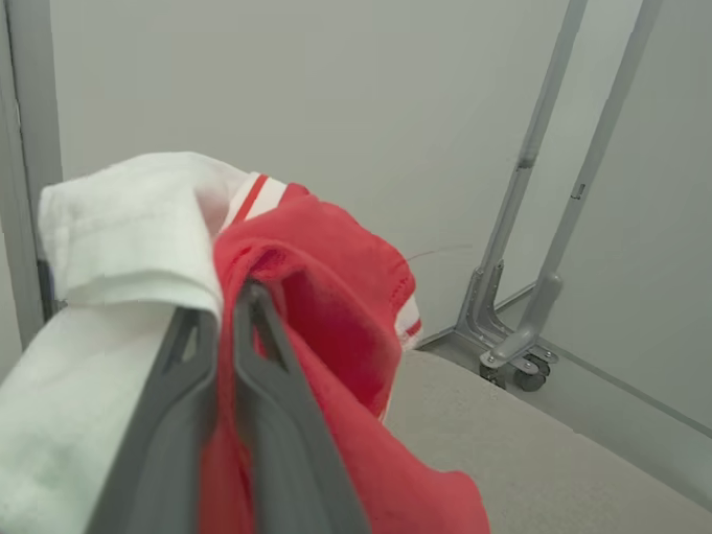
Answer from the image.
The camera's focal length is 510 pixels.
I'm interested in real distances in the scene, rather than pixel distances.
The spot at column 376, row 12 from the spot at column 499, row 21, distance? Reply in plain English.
A straight line from the spot at column 376, row 12 to the spot at column 499, row 21 would be 26.5 centimeters long.

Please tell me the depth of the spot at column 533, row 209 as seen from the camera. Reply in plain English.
The distance from the camera to the spot at column 533, row 209 is 112.6 centimeters.

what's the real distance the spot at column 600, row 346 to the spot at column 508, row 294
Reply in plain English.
The real-world distance between the spot at column 600, row 346 and the spot at column 508, row 294 is approximately 19.7 centimeters.

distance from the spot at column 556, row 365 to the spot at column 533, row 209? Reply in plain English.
The distance separating the spot at column 556, row 365 and the spot at column 533, row 209 is roughly 34.0 centimeters.

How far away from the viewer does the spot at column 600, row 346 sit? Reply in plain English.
The estimated depth of the spot at column 600, row 346 from the camera is 111.7 centimeters.

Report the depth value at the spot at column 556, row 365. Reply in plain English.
In this image, the depth of the spot at column 556, row 365 is roughly 120.5 centimeters.

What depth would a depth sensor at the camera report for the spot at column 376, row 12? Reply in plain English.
The spot at column 376, row 12 lies at roughly 66.5 centimeters from the camera.

